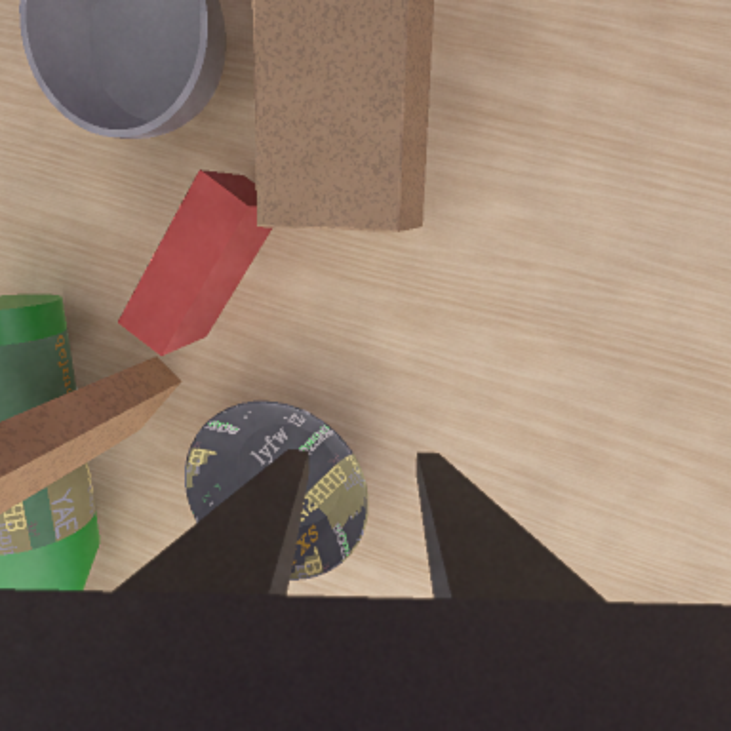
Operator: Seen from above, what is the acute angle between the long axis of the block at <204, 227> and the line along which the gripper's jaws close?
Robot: 56°.
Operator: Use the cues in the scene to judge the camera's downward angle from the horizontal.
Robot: 70°.
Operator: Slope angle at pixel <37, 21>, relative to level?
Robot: 86°.
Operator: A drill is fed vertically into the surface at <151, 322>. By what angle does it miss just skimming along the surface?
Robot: 90°.
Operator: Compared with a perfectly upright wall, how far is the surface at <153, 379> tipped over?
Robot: 0°.
